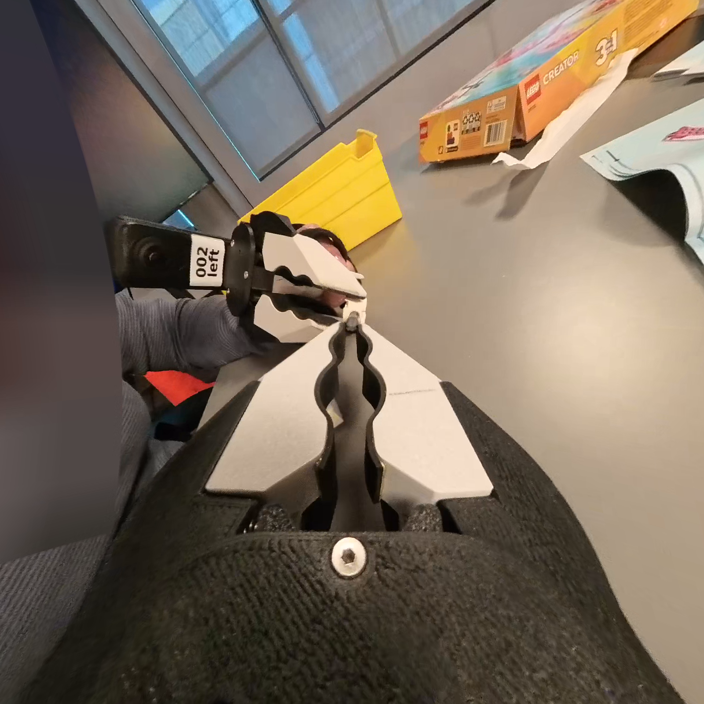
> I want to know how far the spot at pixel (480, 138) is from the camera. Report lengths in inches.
14.7 in
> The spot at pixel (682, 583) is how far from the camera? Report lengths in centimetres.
9.0 cm
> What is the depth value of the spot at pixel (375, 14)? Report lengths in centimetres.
217.3 cm
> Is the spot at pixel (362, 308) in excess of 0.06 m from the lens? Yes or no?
yes
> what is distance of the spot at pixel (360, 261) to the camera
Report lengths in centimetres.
38.7 cm
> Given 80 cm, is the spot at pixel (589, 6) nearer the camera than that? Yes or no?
yes
